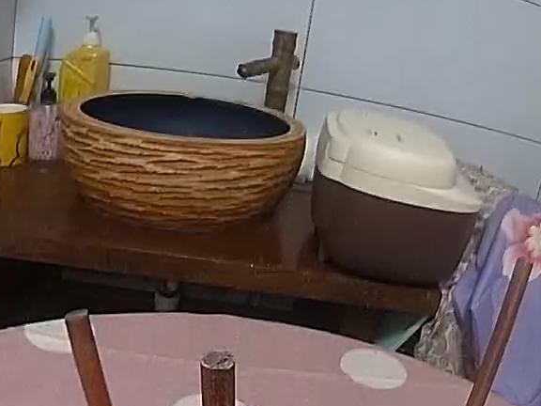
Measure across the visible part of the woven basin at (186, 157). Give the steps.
Actual span ≈ 34.5 cm
Opposite edges: (62, 155), (300, 167)
Apparent span = √((300 - 62)² + (167 - 155)²) = 238 px
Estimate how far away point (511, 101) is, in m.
1.066
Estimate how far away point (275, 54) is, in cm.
97.2
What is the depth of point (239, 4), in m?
1.010
